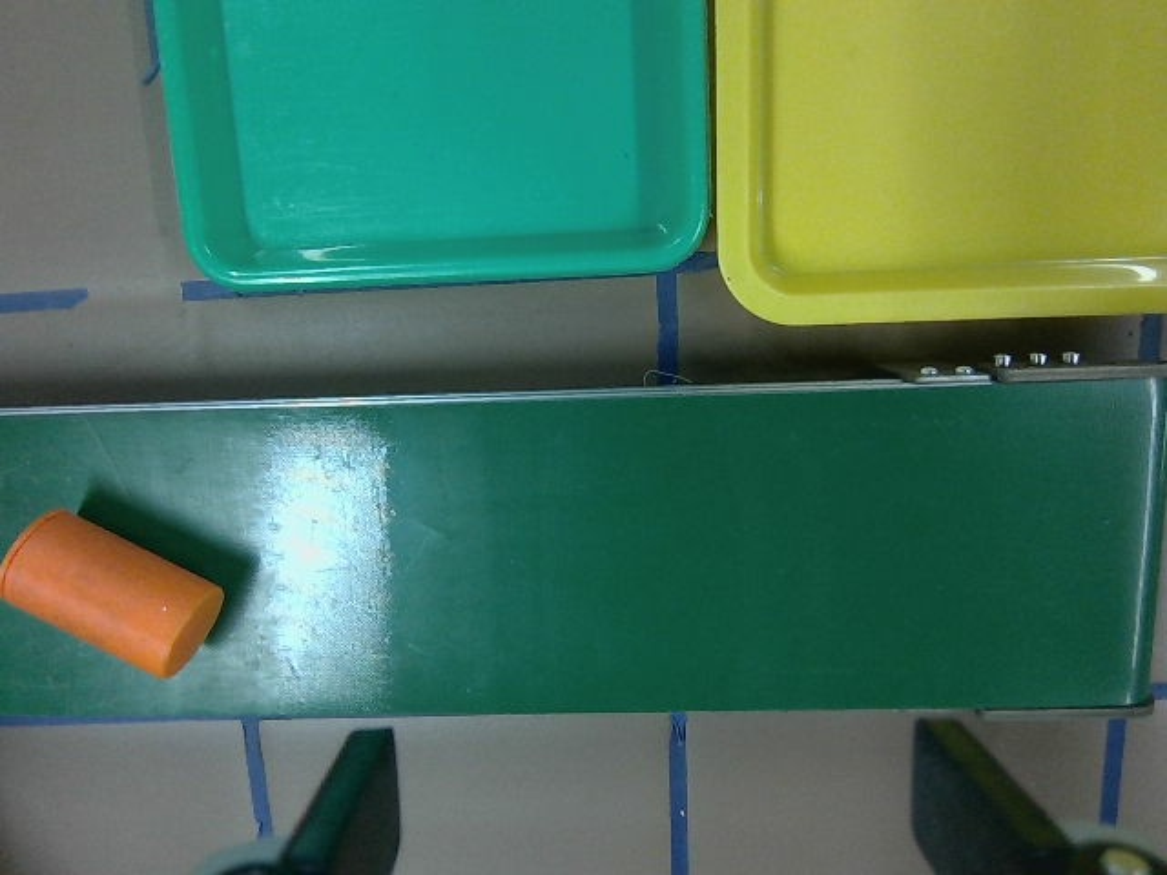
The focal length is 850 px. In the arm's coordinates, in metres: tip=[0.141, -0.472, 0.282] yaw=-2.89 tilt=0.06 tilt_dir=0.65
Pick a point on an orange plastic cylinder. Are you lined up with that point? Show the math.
Orange plastic cylinder: at (70, 573)
Spot straight below the gripper: (643, 500)
Error right in the picture ~ -0.250 m
Error up in the picture ~ -0.024 m
Picture right, in the arm's axes = (cos(yaw), sin(yaw)) = (cos(-2.89), sin(-2.89)) = (-0.969, -0.249)
Picture up, in the arm's axes = (-sin(yaw), cos(yaw)) = (0.249, -0.969)
Move = error right * picture right + error up * picture up = -0.250 * (-0.969, -0.249) + (-0.024) * (0.249, -0.969) = (0.236, 0.086) m
New position = tip + move = (0.141, -0.472) + (0.236, 0.086) = (0.377, -0.386) m
Length of the move = sqrt(0.236**2 + 0.086**2) = 0.251 m
Lined up (within 0.02 m)? 0.251 >= 0.02, so no
